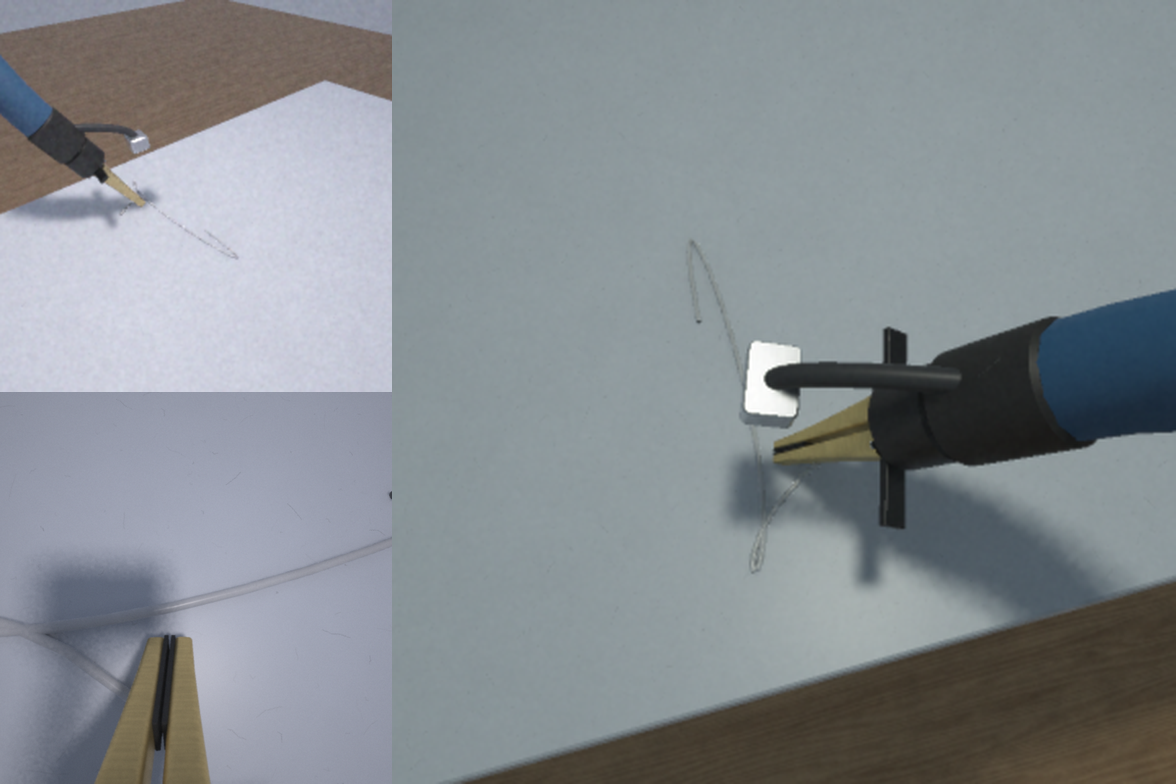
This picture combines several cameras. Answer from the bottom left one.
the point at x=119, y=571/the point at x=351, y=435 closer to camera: point at x=119, y=571
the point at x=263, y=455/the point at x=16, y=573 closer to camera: point at x=16, y=573
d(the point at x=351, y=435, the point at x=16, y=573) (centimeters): 17.9
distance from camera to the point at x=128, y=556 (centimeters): 12.1
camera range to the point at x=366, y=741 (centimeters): 12.2
